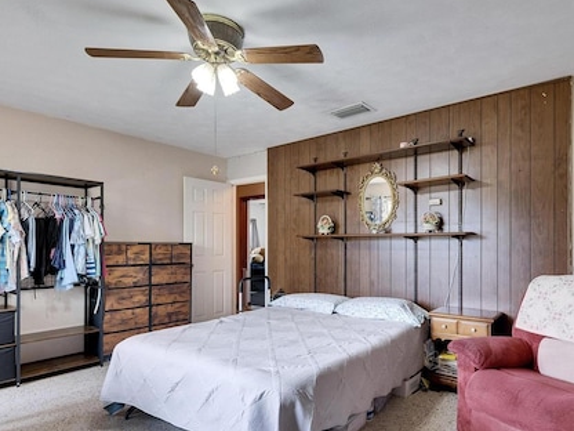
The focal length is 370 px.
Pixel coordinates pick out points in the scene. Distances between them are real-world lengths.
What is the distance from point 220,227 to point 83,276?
76.6 inches

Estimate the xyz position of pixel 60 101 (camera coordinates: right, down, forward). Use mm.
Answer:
(-2032, -1019, 3736)

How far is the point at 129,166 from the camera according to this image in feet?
15.7

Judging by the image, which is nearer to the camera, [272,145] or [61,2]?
[61,2]

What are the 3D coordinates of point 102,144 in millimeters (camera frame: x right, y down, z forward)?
(-2059, -788, 4579)

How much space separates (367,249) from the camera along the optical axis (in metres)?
3.99

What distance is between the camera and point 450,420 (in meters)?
2.42

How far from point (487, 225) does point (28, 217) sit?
4.28m

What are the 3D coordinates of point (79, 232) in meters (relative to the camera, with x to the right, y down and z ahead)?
(-2.04, 0.19, 3.98)

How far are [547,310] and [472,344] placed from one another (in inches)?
25.9

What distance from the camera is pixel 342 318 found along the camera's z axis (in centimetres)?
321

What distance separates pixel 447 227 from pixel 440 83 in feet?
4.23

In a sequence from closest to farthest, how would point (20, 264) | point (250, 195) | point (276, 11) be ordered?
point (276, 11), point (20, 264), point (250, 195)

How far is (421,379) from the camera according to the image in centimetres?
301

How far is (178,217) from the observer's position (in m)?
5.22

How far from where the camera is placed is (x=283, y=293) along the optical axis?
4675 millimetres

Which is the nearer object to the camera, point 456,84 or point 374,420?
point 374,420

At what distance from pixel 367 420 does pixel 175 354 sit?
1395 mm

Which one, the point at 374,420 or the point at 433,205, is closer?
the point at 374,420

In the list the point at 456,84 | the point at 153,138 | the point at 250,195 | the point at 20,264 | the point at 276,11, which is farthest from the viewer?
the point at 250,195

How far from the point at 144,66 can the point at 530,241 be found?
336 cm

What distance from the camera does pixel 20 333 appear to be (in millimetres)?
3675

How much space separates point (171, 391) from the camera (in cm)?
217
